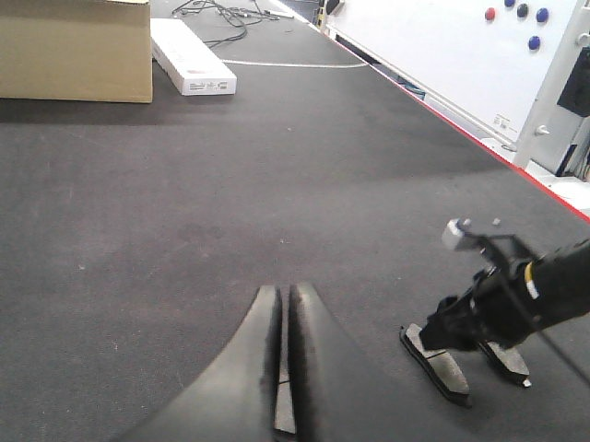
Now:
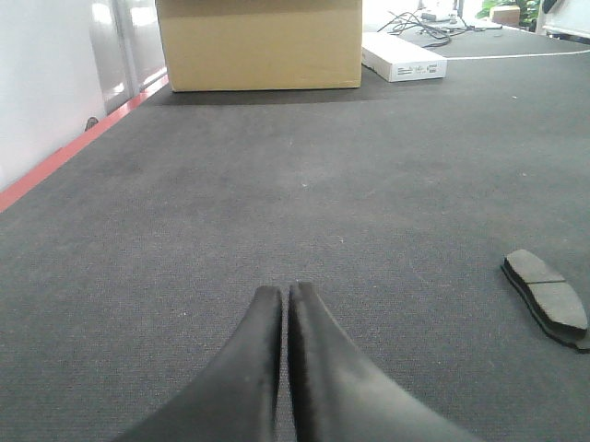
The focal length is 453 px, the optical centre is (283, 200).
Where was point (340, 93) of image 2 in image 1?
[130, 110]
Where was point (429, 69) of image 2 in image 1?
[219, 86]
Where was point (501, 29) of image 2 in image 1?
[293, 19]
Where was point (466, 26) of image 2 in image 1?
[261, 11]
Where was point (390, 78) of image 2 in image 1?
[183, 92]
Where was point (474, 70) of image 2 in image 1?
[261, 85]
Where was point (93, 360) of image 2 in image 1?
out of view
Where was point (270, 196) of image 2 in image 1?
[43, 287]
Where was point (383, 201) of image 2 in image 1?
[161, 285]
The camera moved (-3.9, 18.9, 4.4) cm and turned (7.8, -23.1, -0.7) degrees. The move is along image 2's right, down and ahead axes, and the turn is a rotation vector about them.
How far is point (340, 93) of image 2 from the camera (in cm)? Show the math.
In image 1: (130, 110)
Lens distortion: small
Without the rotation = (130, 110) rotated by (-7.8, 23.1, 0.7) degrees = (320, 176)
Parallax in y = 176 - 93 = 83 px
Pixels from centre = 176 - 200 = -24 px
Depth = (focal length * move down - pixels from centre * move ahead) / parallax = (453 * 18.9 - (-24) * 4.4) / 83 = (8561.7 - (-105.6)) / 83 = 8667.3 / 83 = 104.4 cm
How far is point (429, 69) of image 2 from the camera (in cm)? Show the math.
In image 1: (219, 86)
Lens distortion: small
Without the rotation = (219, 86) rotated by (-7.8, 23.1, 0.7) degrees = (406, 149)
Parallax in y = 149 - 69 = 80 px
Pixels from centre = 149 - 200 = -51 px
Depth = (focal length * move down - pixels from centre * move ahead) / parallax = (453 * 18.9 - (-51) * 4.4) / 80 = (8561.7 - (-224.4)) / 80 = 8786.1 / 80 = 109.8 cm
